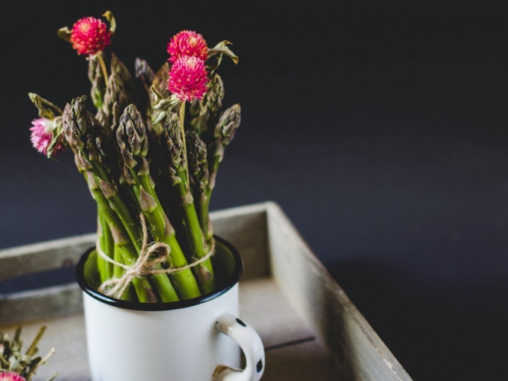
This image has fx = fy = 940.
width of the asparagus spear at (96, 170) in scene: 1 centimetre
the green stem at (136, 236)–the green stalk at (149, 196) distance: 3 centimetres
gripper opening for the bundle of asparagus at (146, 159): 9 centimetres
